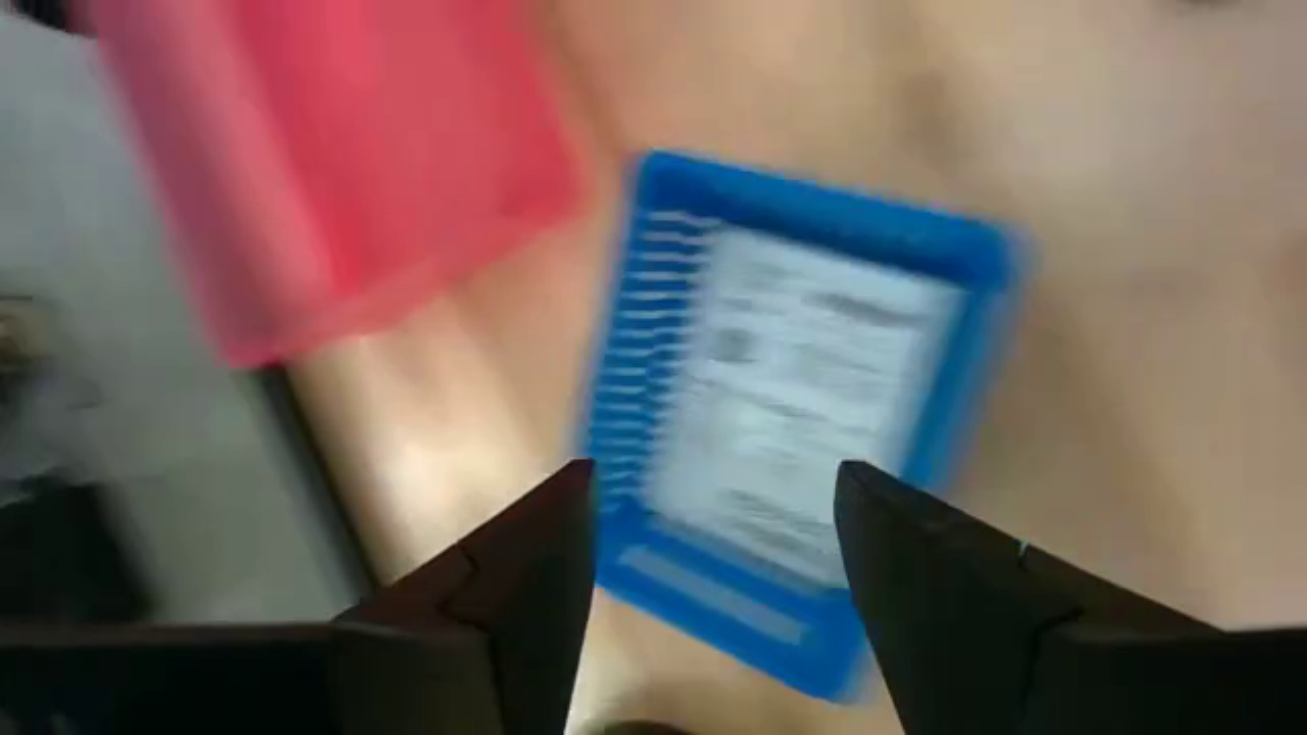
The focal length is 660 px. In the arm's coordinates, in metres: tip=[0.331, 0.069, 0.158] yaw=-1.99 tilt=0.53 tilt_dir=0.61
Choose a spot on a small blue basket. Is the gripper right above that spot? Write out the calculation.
Small blue basket: at (787, 417)
Spot straight below the gripper: (855, 405)
Gap right in the image ≈ -0.022 m
Gap up in the image ≈ -0.005 m
Image right, in the arm's axes = (cos(yaw), sin(yaw)) = (cos(-1.99), sin(-1.99)) = (-0.407, -0.913)
Image up, in the arm's axes = (-sin(yaw), cos(yaw)) = (0.913, -0.407)
Move = gap right × image right + gap up × image up = -0.022 × (-0.407, -0.913) + (-0.005) × (0.913, -0.407) = (0.004, 0.022) m
New position = tip + move = (0.331, 0.069) + (0.004, 0.022) = (0.335, 0.091) m
Distance to move = √(0.004² + 0.022²) = 0.022 m
Lined up (within 0.02 m)? 0.022 ≥ 0.02, so no
